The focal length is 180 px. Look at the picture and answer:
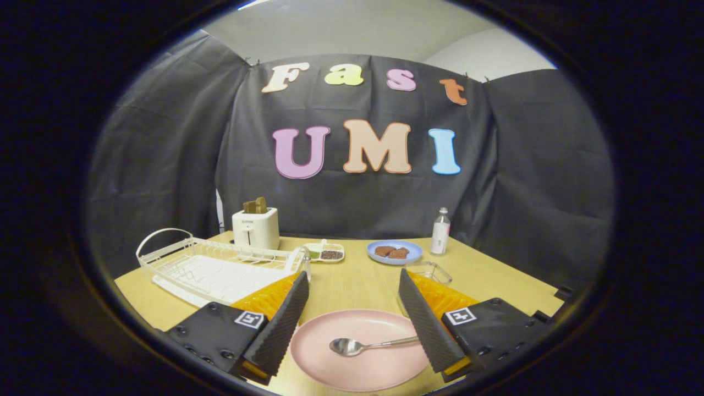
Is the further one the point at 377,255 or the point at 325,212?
the point at 325,212

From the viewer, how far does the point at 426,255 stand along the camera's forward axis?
0.626m

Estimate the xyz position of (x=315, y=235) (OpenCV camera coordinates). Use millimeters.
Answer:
(-220, 187, 956)

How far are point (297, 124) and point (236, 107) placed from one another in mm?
509

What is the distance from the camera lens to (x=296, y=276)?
0.419 feet

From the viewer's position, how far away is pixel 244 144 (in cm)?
84.9

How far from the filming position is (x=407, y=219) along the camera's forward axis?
98.2 centimetres

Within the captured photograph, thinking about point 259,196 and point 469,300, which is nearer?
point 469,300

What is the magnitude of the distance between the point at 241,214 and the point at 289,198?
428mm

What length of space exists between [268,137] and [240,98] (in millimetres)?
472

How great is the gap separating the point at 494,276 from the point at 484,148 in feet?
3.216

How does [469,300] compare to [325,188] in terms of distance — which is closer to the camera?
[469,300]

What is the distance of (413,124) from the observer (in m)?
0.926

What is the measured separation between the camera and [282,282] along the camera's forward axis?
0.115 meters

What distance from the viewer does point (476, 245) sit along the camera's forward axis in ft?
3.303

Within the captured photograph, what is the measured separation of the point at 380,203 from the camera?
0.972 metres

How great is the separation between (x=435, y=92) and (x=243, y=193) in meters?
1.435

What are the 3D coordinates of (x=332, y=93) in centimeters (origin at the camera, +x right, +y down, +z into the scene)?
(-13.9, -75.7, 85.8)

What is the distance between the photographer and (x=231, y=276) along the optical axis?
0.355 metres

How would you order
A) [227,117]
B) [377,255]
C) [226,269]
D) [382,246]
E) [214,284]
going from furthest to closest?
1. [227,117]
2. [382,246]
3. [377,255]
4. [226,269]
5. [214,284]

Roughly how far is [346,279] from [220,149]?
1113 mm

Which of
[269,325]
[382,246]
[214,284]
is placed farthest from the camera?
[382,246]

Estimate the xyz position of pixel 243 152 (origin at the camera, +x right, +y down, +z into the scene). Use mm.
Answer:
(-650, -350, 855)
